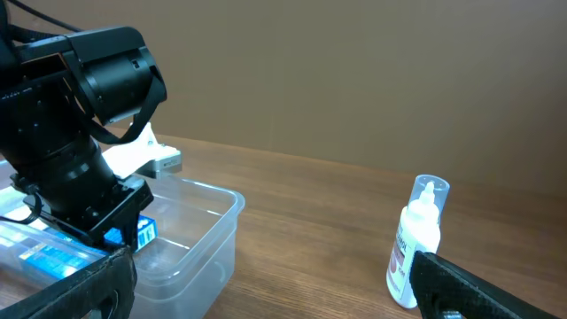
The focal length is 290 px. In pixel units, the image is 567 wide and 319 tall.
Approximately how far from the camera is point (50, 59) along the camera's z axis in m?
0.202

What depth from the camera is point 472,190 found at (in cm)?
54.3

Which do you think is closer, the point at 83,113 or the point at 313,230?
the point at 83,113

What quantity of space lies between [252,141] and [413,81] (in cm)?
36.0

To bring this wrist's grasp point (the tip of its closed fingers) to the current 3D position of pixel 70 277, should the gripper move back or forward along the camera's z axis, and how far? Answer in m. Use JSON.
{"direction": "back", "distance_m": 0.025}

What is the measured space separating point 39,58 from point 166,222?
0.236m

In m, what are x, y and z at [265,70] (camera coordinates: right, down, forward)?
(-0.033, -0.185, 0.603)

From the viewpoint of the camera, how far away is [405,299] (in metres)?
0.297

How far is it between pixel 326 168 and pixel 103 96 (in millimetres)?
453

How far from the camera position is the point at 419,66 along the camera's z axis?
51.7cm

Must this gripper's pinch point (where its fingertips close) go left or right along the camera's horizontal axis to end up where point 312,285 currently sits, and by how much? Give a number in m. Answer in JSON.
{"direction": "right", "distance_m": 0.036}

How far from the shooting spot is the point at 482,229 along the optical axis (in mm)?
432

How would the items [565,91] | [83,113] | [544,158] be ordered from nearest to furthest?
[83,113]
[565,91]
[544,158]

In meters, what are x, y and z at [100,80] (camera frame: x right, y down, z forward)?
(-0.135, -0.059, 0.213)

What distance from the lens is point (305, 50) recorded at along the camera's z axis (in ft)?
1.851

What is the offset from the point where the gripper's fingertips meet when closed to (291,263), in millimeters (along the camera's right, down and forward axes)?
(14, 94, 258)

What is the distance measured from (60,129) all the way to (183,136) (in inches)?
20.73

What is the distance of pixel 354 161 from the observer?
62.6cm

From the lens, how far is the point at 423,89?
0.530 m

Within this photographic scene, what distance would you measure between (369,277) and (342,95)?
1.181 feet

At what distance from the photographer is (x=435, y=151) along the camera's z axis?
568 mm

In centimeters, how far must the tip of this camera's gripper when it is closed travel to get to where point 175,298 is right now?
16.7

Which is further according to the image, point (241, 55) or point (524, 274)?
point (241, 55)

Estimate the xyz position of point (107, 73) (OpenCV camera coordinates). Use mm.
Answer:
(-131, -64, 216)

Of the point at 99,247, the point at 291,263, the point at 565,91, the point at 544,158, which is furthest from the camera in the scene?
the point at 544,158

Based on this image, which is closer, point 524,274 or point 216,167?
point 524,274

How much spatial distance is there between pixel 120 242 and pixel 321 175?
0.372 metres
